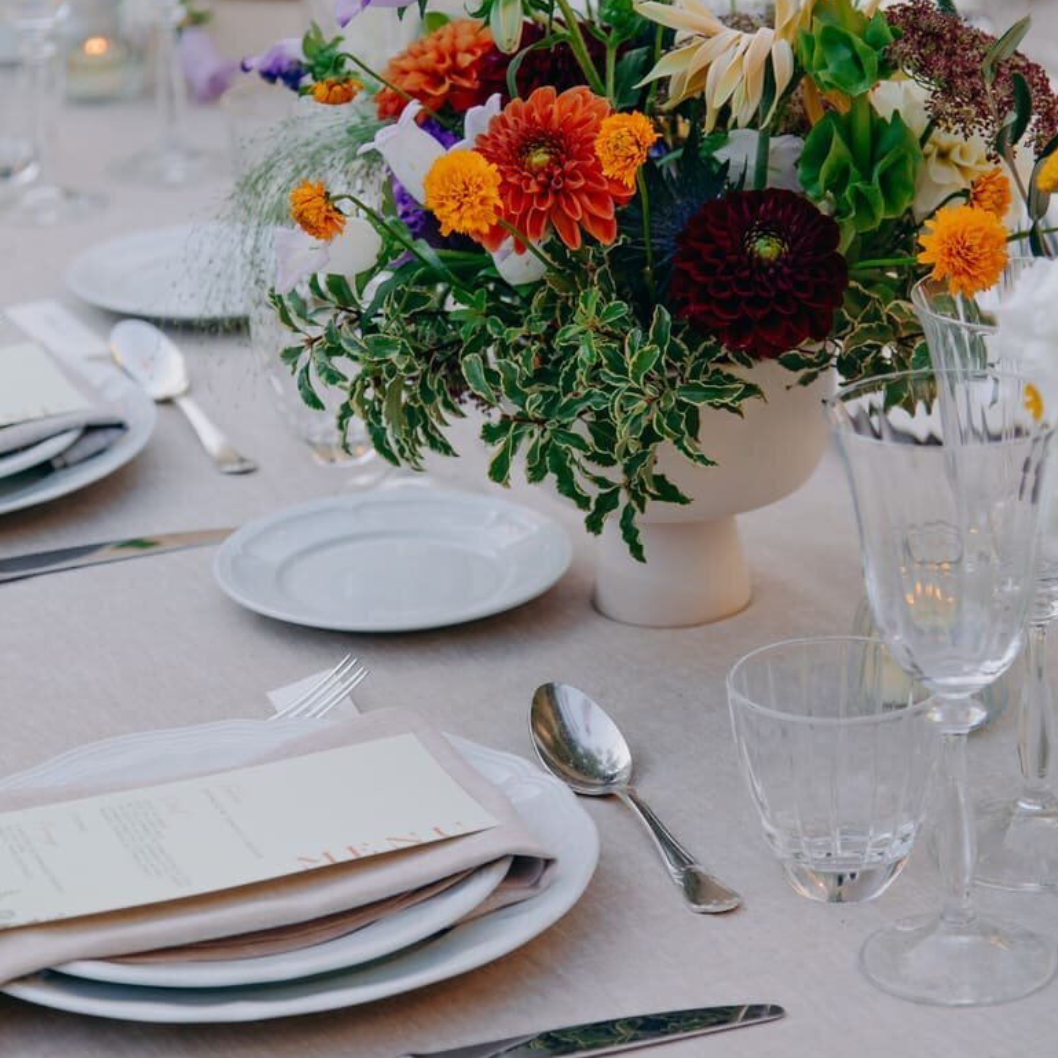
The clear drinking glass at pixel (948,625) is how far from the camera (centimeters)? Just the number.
113.2
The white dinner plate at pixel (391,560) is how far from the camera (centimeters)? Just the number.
146.9
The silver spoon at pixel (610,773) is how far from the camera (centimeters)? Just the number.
129.1
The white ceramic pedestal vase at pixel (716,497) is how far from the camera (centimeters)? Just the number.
136.7
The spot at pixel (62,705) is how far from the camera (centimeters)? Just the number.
135.6
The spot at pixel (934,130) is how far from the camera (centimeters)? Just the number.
127.7
